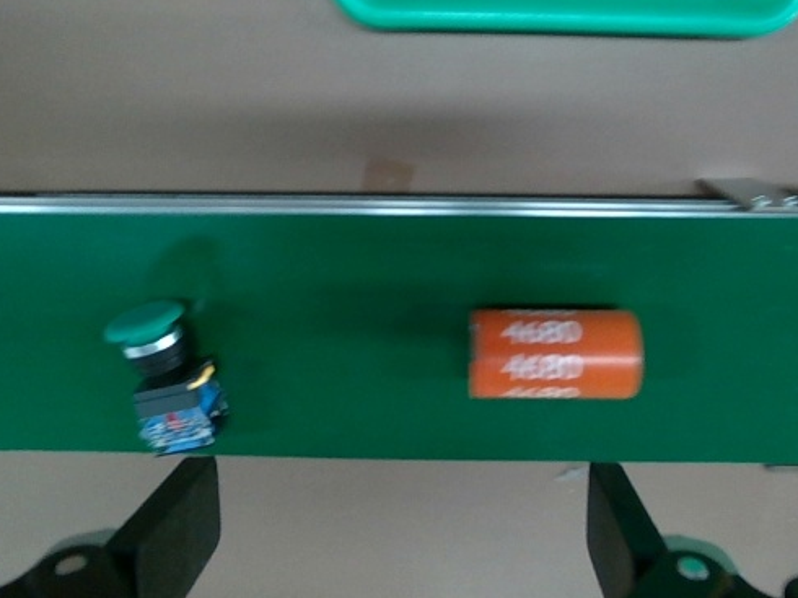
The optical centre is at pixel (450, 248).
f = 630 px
Give me the position of the orange cylinder, taking the gripper's closed fingertip point as the reference, in mm along the camera axes (x right, y up, z backward).
(63, 12, -127)

Vector, fingertips to the green button, camera axes x right, y up, z backward, mm.
(-145, 21, -158)

